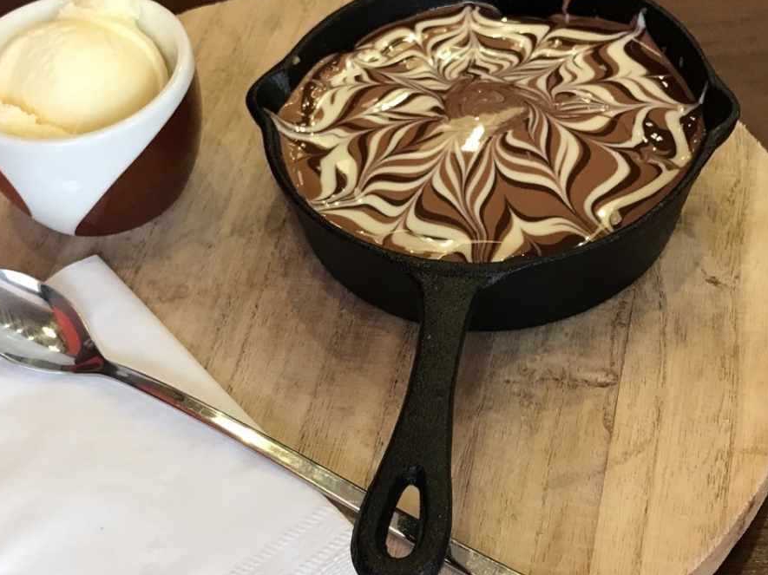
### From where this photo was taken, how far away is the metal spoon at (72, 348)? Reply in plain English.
From the lens, the metal spoon at (72, 348) is about 45.2 cm away.

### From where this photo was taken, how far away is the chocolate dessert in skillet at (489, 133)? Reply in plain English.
From the lens, the chocolate dessert in skillet at (489, 133) is about 46.1 cm away.

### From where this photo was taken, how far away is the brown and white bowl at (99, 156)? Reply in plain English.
From the lens, the brown and white bowl at (99, 156) is about 45.2 cm away.

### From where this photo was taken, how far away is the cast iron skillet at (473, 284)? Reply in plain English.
From the lens, the cast iron skillet at (473, 284) is about 40.7 cm away.

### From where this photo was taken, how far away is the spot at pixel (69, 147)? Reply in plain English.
From the lens, the spot at pixel (69, 147) is about 44.5 cm away.

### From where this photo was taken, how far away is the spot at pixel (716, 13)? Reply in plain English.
From the lens, the spot at pixel (716, 13) is about 54.1 cm away.

